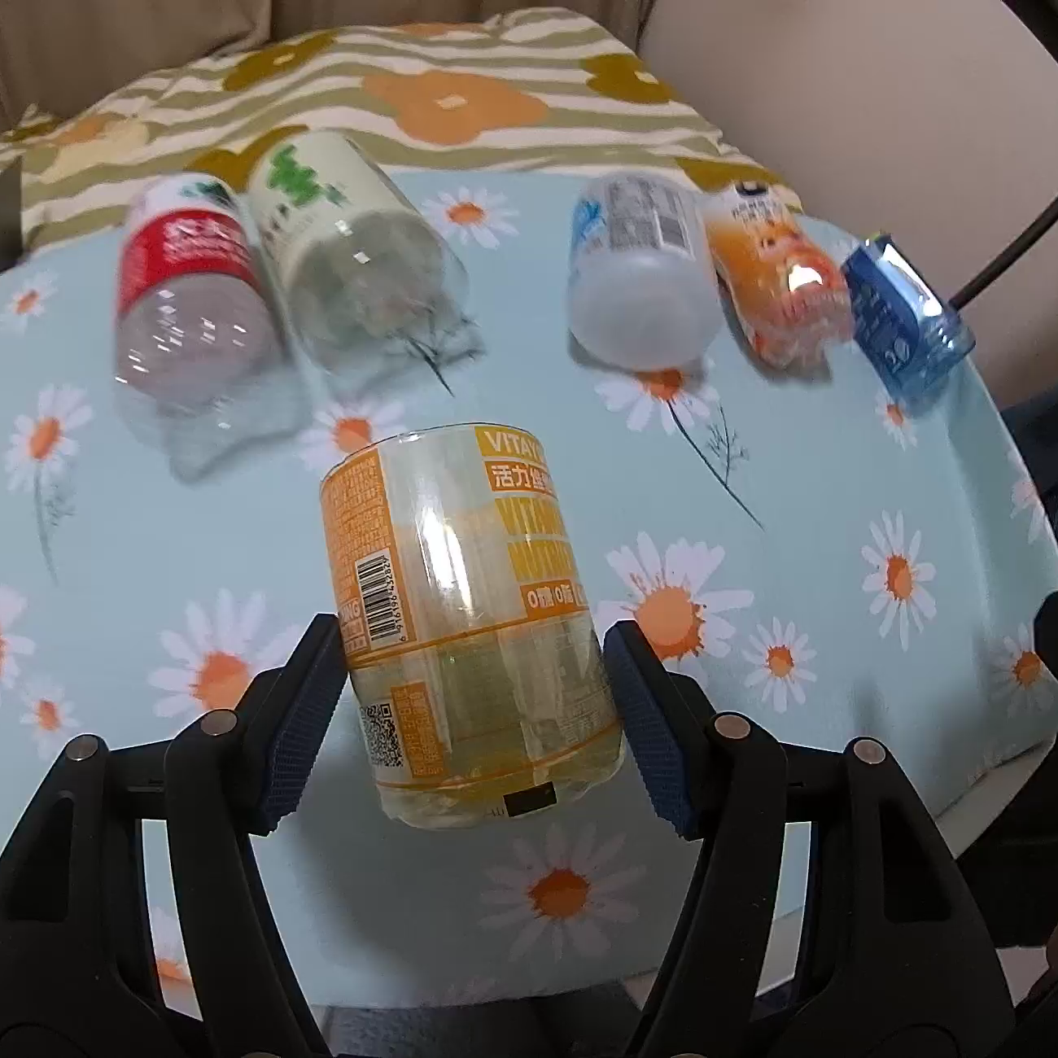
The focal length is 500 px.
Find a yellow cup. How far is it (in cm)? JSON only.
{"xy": [470, 619], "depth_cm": 9.1}
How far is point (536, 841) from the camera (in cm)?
13.4
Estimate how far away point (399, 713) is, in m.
0.089
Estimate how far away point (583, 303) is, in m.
0.174
